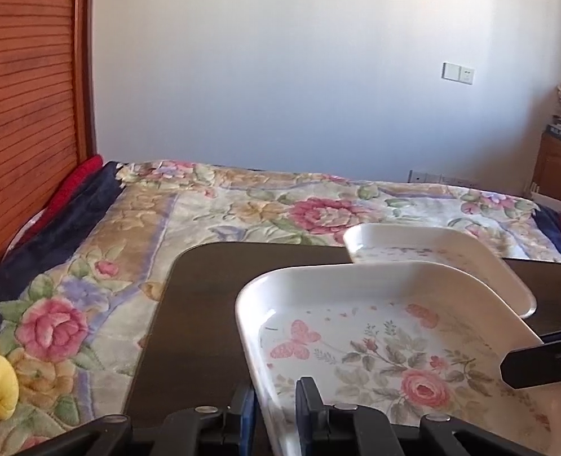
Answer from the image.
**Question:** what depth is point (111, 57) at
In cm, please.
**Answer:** 186.7 centimeters

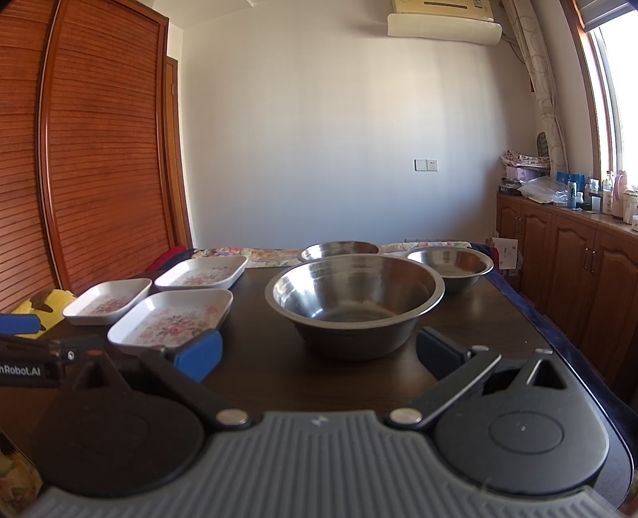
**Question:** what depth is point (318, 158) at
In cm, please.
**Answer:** 209.8 centimeters

